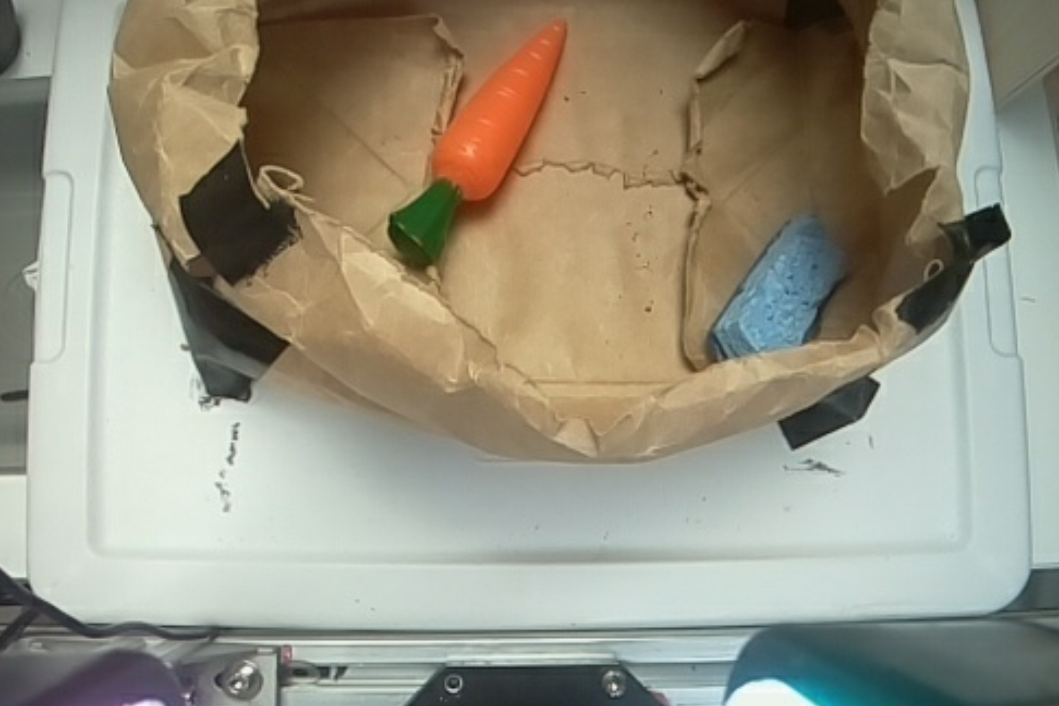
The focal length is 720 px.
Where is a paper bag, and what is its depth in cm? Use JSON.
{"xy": [301, 51], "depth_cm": 29.7}
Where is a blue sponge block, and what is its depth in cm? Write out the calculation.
Location: (770, 317)
Edges: (750, 275), (815, 319)
Size in the image = √((815 - 750)² + (319 - 275)²) = 78 px
Actual size ≈ 2.9 cm
Depth = focal length · actual size / size in the image = 720 · 2.9 / 78 = 26.8 cm
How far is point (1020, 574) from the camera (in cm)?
28.1
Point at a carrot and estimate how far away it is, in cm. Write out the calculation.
Location: (476, 153)
Edges: (455, 120), (513, 159)
Size in the image = √((513 - 455)² + (159 - 120)²) = 70 px
Actual size ≈ 2.7 cm
Depth = focal length · actual size / size in the image = 720 · 2.7 / 70 = 27.8 cm
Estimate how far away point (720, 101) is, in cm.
28.9
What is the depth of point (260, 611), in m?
0.284
